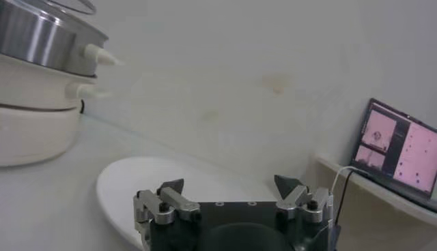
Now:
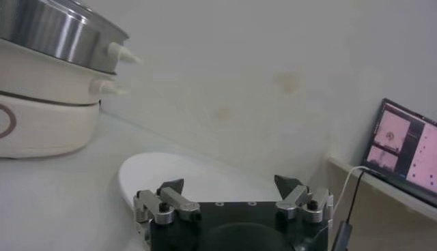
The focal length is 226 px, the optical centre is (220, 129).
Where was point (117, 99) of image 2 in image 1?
[103, 102]
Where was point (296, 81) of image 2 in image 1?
[284, 82]
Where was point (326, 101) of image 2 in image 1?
[314, 102]
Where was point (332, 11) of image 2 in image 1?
[319, 12]
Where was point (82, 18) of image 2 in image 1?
[56, 19]
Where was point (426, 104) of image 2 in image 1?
[411, 103]
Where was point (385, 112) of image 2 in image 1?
[372, 111]
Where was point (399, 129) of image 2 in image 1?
[385, 129]
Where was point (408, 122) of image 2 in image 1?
[394, 121]
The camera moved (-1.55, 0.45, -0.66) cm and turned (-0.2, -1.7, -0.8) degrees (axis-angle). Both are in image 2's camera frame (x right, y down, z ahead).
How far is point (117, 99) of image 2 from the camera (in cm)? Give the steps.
Match in image 1: (103, 102)
Lens distortion: small
Corrected for the turn = (103, 102) rotated by (0.2, 1.7, 0.8) degrees = (112, 100)
Disparity in x = 112 - 117 = -5 px, too small to triangulate
Estimated depth: about 68.8 cm
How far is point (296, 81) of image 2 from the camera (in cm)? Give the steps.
Match in image 1: (284, 82)
Lens distortion: small
Corrected for the turn = (284, 82) rotated by (0.2, 1.7, 0.8) degrees = (292, 82)
Disparity in x = 292 - 296 = -4 px, too small to triangulate
Estimated depth: about 72.6 cm
